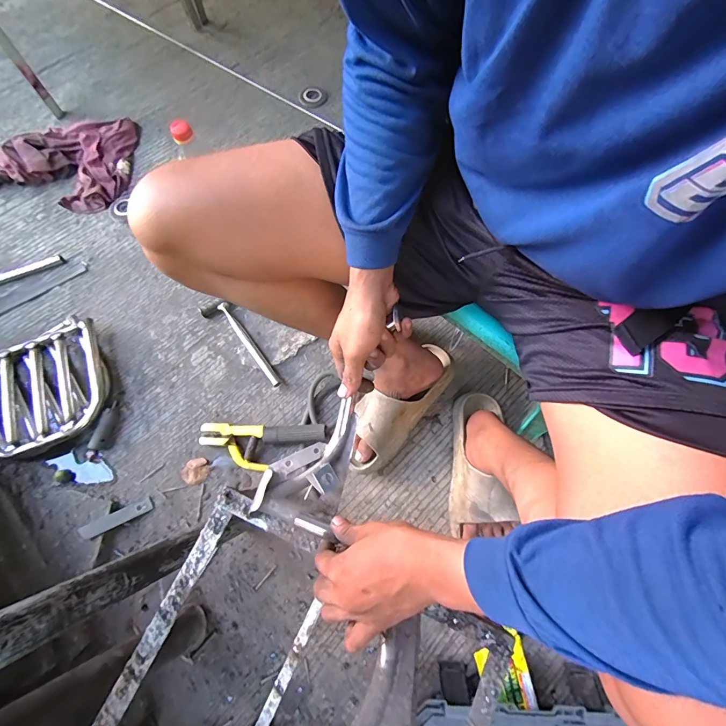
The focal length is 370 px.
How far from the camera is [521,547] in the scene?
0.268 m

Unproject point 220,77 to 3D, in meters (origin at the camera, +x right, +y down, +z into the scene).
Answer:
(-0.413, -0.828, 1.079)

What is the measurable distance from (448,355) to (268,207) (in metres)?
0.459

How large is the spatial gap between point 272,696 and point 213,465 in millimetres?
425

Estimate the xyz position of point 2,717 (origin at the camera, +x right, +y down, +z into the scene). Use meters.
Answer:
(-0.377, 0.370, 0.390)

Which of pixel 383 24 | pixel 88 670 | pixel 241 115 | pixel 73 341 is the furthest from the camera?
pixel 241 115

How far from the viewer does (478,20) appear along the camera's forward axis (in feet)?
0.686

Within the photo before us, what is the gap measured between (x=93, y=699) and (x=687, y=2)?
2.501ft

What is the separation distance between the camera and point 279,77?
1072 mm

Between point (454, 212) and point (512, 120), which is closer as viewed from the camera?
point (512, 120)

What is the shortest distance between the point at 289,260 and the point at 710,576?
0.439 meters

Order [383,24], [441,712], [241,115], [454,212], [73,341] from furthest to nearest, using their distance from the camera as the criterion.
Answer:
[241,115] → [73,341] → [441,712] → [454,212] → [383,24]

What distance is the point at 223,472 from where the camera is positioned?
0.737m

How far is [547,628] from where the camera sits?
239 mm

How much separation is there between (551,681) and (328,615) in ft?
1.730

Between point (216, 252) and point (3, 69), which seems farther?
point (3, 69)

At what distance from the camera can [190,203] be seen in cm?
39.8

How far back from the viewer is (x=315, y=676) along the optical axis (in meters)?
0.619

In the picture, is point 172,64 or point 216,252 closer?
point 216,252

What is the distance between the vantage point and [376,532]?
0.345m

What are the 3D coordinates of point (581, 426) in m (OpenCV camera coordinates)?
(0.205, 0.060, 0.351)

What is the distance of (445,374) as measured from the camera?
72.4cm

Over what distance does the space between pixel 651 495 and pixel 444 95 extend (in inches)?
15.17
